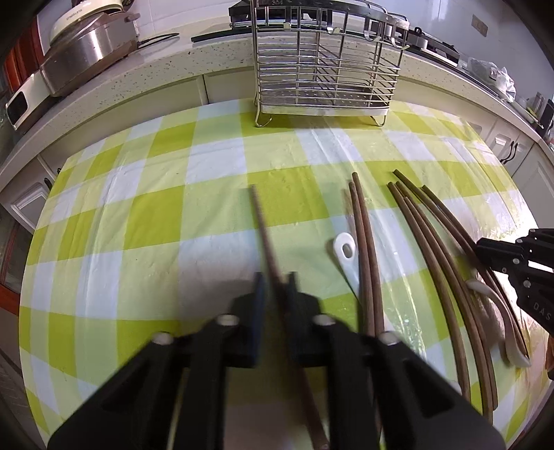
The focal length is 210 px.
range to the surface at column 340, row 297: 12.5cm
measured depth of the surface at column 408, row 176: 18.2cm
estimated 3D distance, the surface at column 136, row 307 to the surface at column 379, row 122: 32.7cm
distance from camera to the surface at column 192, row 232: 15.2cm
the surface at column 192, row 150 vs the surface at column 379, row 122 nearer: the surface at column 192, row 150
the surface at column 136, row 307 z-depth: 12.0cm
the surface at column 340, row 297 → the surface at column 192, row 150 length: 19.6cm
